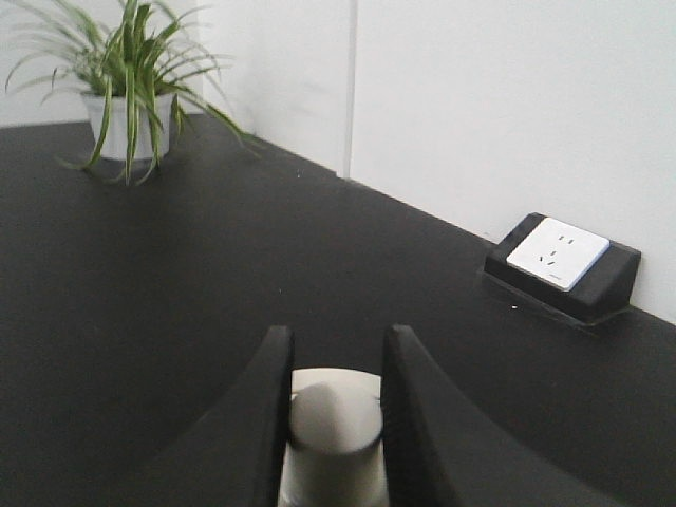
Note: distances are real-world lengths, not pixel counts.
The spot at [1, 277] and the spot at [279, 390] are 0.638 m apart.
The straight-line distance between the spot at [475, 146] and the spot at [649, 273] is 0.287 m.
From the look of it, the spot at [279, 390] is 0.092 m from the camera.
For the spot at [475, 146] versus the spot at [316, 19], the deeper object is the spot at [316, 19].
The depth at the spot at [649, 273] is 0.601 m.
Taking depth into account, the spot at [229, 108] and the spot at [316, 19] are 0.459 m apart.
